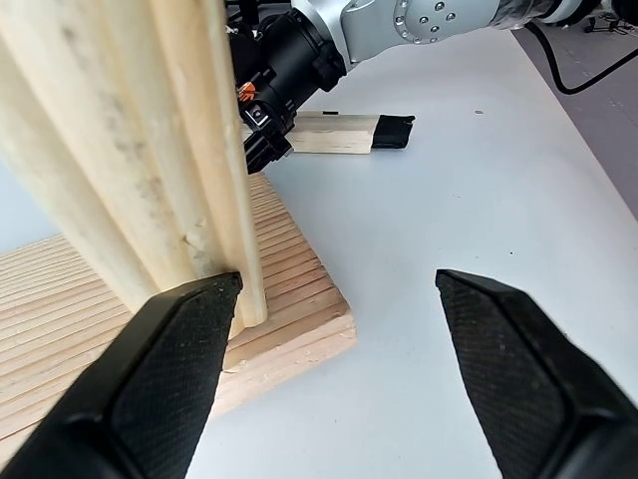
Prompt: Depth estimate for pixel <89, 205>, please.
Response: Around 7.3 cm.

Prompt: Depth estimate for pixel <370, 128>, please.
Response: Around 25.4 cm.

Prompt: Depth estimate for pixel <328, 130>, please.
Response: Around 25.9 cm.

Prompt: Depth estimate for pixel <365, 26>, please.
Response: Around 19.6 cm.

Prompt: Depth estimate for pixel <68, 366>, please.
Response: Around 12.5 cm.

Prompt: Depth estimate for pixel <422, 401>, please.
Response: Around 13.3 cm.

